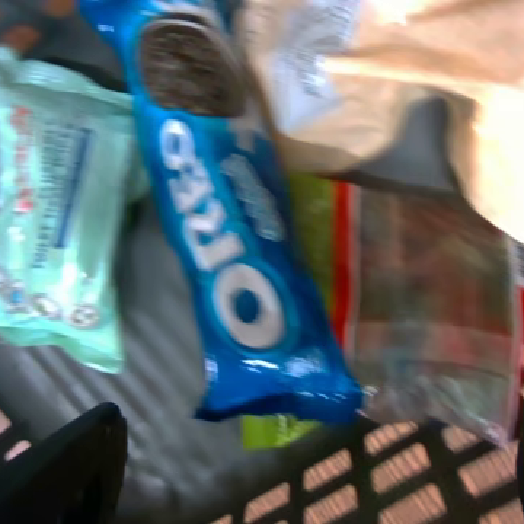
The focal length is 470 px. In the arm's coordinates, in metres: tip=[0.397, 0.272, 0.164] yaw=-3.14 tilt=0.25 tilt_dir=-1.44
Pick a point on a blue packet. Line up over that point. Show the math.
Blue packet: pixel (275, 364)
Spot straight below the gripper: (317, 316)
Gap right in the picture ≈ -0.014 m
Gap up in the picture ≈ -0.016 m
Picture right, in the arm's axes = (cos(yaw), sin(yaw)) = (cos(-3.14), sin(-3.14)) = (-1.000, -0.002)
Picture up, in the arm's axes = (-sin(yaw), cos(yaw)) = (0.002, -1.000)
Move = gap right × picture right + gap up × picture up = -0.014 × (-1.000, -0.002) + (-0.016) × (0.002, -1.000) = (0.014, 0.016) m
New position = tip + move = (0.397, 0.272) + (0.014, 0.016) = (0.411, 0.288) m
Distance to move = √(0.014² + 0.016²) = 0.021 m
Lined up before moving (within 0.02 m)? 0.021 ≥ 0.02, so no
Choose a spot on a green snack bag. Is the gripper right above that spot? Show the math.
Green snack bag: pixel (26, 284)
Spot straight below the gripper: (317, 316)
Gap right in the picture ≈ -0.123 m
Gap up in the picture ≈ 0.001 m
Picture right, in the arm's axes = (cos(yaw), sin(yaw)) = (cos(-3.14), sin(-3.14)) = (-1.000, -0.002)
Picture up, in the arm's axes = (-sin(yaw), cos(yaw)) = (0.002, -1.000)
Move = gap right × picture right + gap up × picture up = -0.123 × (-1.000, -0.002) + 0.001 × (0.002, -1.000) = (0.123, -0.001) m
New position = tip + move = (0.397, 0.272) + (0.123, -0.001) = (0.520, 0.271) m
Distance to move = √(0.123² + (-0.001)²) = 0.123 m
Lined up (within 0.02 m)? 0.123 ≥ 0.02, so no
